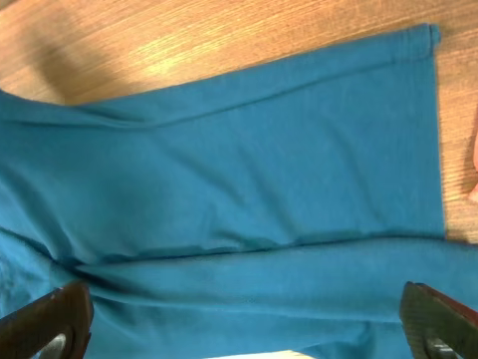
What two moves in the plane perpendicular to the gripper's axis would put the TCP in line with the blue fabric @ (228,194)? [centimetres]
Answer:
2.8 cm to the left, 9.0 cm down
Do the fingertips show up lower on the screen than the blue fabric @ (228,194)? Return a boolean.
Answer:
True
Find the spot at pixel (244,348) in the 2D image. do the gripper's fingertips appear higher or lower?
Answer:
Higher
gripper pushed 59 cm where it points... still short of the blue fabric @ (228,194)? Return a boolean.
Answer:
False
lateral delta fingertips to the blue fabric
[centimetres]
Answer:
2.8 cm to the left
